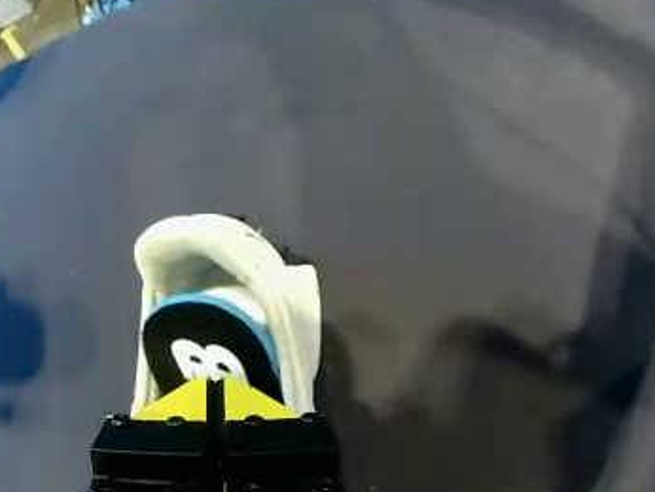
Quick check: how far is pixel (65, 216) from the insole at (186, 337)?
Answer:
21 cm.
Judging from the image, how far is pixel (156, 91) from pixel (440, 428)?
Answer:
34 cm.
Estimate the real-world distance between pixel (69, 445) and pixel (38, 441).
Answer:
3 cm.
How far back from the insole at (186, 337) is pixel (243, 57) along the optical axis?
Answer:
16 cm.
